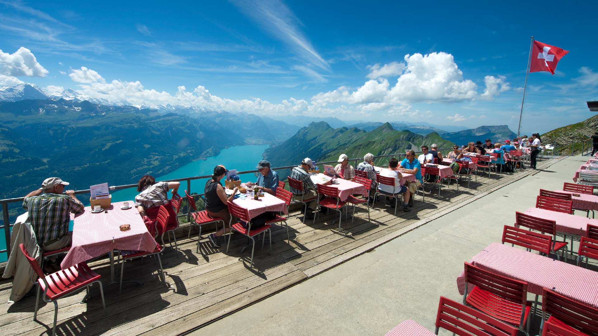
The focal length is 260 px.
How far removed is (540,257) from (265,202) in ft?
14.2

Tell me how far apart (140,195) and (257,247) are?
2.44m

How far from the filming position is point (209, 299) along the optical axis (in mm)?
3781

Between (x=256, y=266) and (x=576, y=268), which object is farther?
(x=256, y=266)

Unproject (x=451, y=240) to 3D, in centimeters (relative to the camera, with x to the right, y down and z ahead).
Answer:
(344, 164, 578)

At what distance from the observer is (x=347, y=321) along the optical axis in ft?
11.1

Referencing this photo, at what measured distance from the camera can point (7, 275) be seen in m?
3.70

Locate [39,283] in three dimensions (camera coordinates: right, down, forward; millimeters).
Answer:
(-3277, 1455, 3229)

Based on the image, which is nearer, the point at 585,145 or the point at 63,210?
the point at 63,210

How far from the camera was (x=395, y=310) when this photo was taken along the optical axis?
3.59 metres

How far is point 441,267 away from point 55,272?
6545 mm

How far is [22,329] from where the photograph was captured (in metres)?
3.21

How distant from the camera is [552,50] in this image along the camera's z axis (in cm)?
1537

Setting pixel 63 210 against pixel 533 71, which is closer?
pixel 63 210

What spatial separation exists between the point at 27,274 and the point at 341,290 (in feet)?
15.0

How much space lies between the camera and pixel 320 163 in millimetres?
8203

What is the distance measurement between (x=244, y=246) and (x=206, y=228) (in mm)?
1346

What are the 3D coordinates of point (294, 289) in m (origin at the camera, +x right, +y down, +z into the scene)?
(-0.07, 1.93, 4.07)

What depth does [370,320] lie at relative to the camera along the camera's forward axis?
340 cm

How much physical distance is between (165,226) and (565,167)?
71.0ft

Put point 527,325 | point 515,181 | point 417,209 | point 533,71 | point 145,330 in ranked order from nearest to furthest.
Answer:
1. point 527,325
2. point 145,330
3. point 417,209
4. point 515,181
5. point 533,71

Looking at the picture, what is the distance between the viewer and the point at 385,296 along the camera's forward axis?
153 inches

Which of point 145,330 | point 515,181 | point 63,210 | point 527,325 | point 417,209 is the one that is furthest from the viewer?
point 515,181
